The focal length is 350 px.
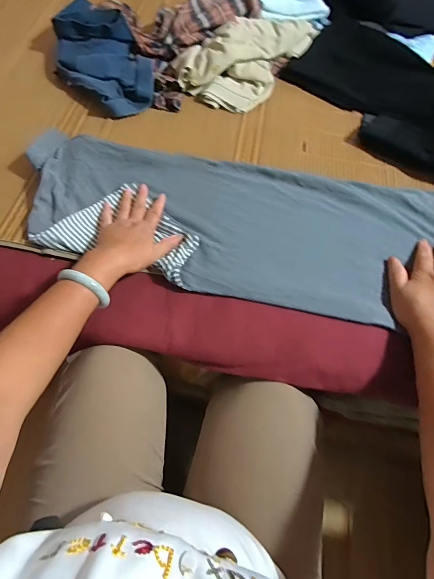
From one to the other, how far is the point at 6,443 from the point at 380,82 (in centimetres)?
82.4

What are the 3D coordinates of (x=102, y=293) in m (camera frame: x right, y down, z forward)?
(-0.150, 0.004, 0.433)

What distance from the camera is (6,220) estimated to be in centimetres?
52.4

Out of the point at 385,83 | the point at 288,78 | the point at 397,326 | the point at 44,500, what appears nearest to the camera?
the point at 44,500

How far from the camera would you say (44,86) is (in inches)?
26.11

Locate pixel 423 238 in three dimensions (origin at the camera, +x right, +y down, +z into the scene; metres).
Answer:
(0.319, -0.085, 0.589)

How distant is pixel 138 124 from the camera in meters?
0.647

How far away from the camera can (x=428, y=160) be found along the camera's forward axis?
63.5 centimetres

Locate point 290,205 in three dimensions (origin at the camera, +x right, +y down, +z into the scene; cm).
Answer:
(11.5, -14.1, 57.6)

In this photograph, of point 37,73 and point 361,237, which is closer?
point 361,237

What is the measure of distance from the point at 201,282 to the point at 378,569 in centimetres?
67.5

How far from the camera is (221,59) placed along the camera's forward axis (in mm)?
658

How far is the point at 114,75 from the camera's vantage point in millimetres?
647

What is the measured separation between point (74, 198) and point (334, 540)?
33.17 inches

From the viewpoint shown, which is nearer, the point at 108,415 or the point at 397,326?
the point at 108,415

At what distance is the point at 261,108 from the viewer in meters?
0.693

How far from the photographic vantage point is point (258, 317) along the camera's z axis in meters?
0.504

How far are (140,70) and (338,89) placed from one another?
39.8cm

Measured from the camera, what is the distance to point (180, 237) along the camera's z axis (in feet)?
1.746

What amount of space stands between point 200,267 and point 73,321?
19.6 centimetres

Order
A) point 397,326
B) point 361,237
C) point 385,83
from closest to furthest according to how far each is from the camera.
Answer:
point 397,326 < point 361,237 < point 385,83

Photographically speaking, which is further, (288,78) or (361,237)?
(288,78)

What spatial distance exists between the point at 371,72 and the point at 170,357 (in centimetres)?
66.4
